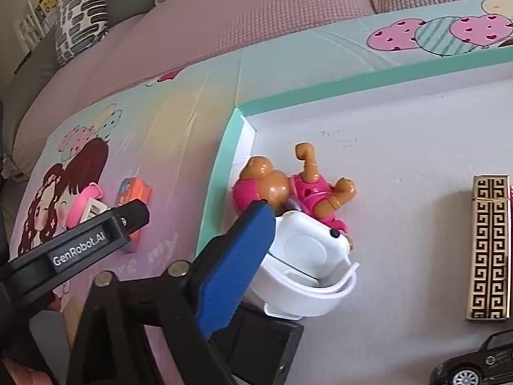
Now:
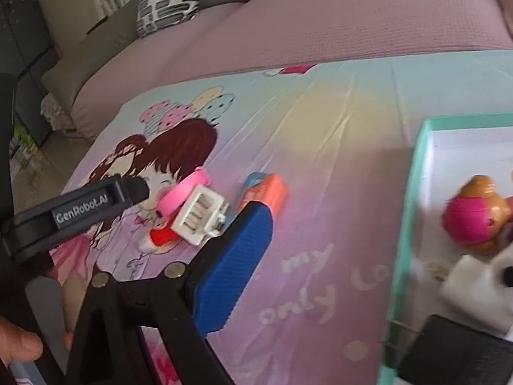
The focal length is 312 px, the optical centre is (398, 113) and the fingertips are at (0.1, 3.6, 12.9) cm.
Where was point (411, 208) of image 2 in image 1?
[214, 197]
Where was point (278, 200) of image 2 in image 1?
[141, 200]
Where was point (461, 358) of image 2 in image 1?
[236, 334]
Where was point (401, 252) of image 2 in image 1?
[201, 236]
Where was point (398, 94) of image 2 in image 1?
[238, 84]
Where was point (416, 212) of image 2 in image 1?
[224, 198]
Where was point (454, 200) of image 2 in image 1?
[236, 183]
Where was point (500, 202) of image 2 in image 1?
[278, 182]
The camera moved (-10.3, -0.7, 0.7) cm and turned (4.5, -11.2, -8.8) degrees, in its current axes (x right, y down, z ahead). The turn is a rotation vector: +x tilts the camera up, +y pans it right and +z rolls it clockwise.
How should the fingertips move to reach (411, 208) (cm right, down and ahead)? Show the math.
Match in image 1: (214, 197)
Lens distortion: too large to triangulate
Depth ≈ 18.5 cm
Right of the camera ≈ 0.8 cm
Down from the camera ≈ 5.9 cm
Offset = (right, down, depth) − fingertips = (0.8, 5.9, 18.5) − (0.1, 3.6, 12.9) = (0.7, 2.3, 5.6) cm
If I closed now, would that point be between the fingertips? no
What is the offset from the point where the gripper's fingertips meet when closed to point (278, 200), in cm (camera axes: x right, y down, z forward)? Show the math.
Match in image 1: (141, 200)
Lens distortion: too large to triangulate
Depth ≈ 23.2 cm
Right of the camera ≈ -9.7 cm
Down from the camera ≈ 7.1 cm
Offset = (right, down, depth) − fingertips = (-9.7, 7.1, 23.2) − (0.1, 3.6, 12.9) = (-9.8, 3.5, 10.3) cm
If I closed now, would that point be between the fingertips? no
